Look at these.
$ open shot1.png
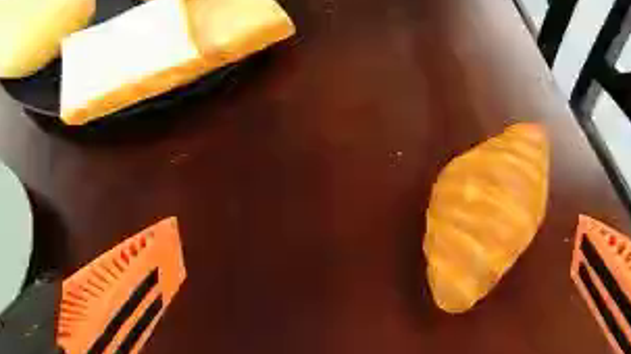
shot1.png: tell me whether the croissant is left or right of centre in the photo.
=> right
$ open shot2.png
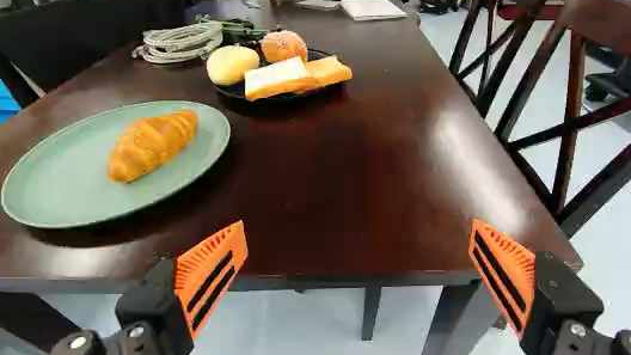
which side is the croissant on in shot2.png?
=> left
